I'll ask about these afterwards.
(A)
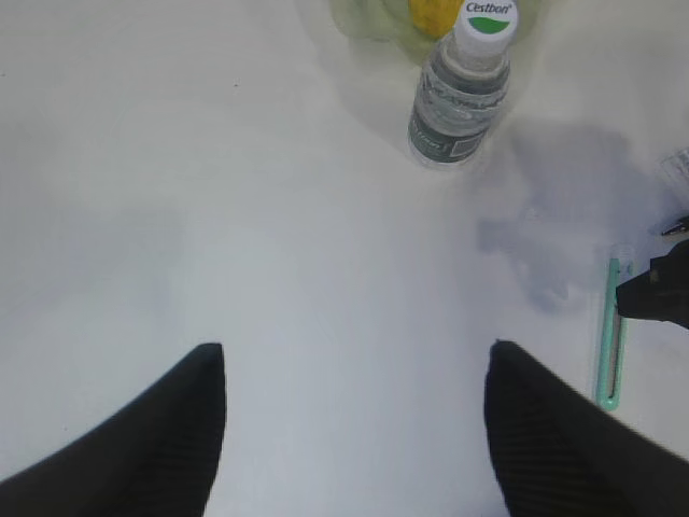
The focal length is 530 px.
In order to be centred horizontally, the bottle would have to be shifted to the left.
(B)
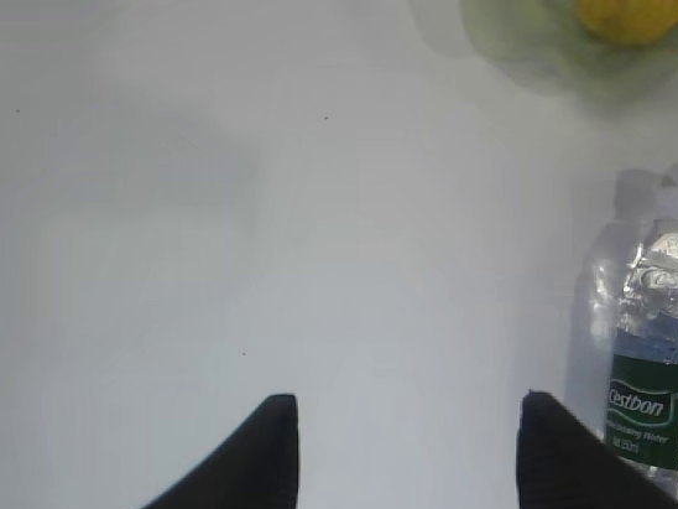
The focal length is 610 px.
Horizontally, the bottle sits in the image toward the right.
